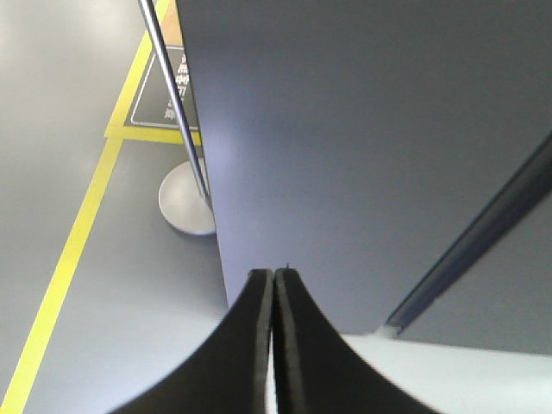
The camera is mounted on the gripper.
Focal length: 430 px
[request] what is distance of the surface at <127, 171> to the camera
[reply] The depth is 1.370 metres.
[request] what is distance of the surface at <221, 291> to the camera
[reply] The depth is 1.152 metres.
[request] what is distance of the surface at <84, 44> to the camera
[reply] The depth is 1.712 metres.
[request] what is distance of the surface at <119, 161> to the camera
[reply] The depth is 1.391 metres.
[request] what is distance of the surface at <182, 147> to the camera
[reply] The depth is 1.425 metres.
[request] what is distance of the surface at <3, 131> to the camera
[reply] The depth is 1.467 metres.
